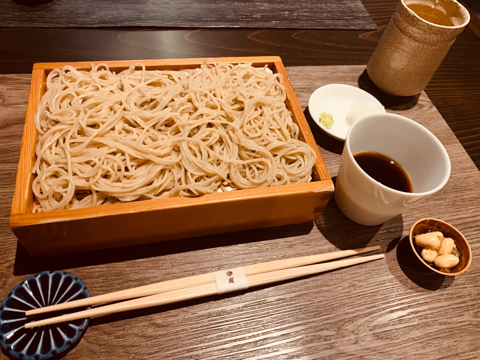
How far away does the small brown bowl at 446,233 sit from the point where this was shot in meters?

The camera depth at the small brown bowl at 446,233 is 0.246m.

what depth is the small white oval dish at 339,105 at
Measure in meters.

The small white oval dish at 339,105 has a depth from the camera of 0.325m.

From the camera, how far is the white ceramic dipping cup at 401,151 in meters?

In camera coordinates, the white ceramic dipping cup at 401,151 has a depth of 0.254m.

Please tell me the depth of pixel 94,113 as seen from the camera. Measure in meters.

The depth of pixel 94,113 is 0.245m.

